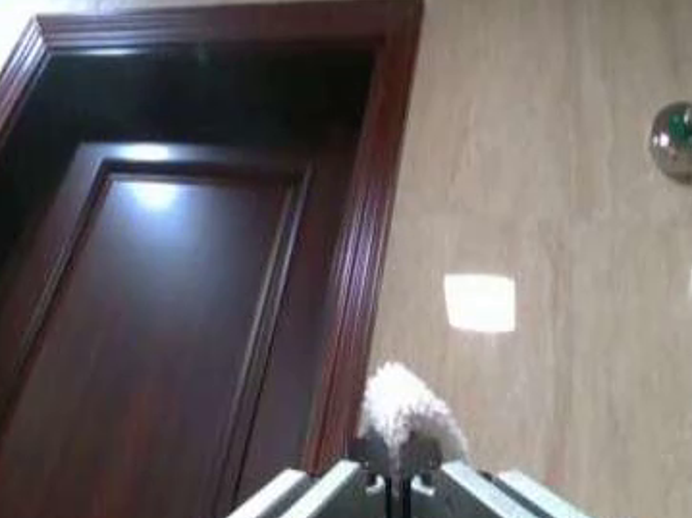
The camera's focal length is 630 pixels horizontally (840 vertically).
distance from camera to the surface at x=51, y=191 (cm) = 122.3
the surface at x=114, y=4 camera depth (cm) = 130.5
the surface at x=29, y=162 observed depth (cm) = 120.5
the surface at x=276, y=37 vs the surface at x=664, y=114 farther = surface at x=276, y=37
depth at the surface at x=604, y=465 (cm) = 67.6
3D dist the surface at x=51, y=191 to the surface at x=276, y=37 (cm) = 50.5
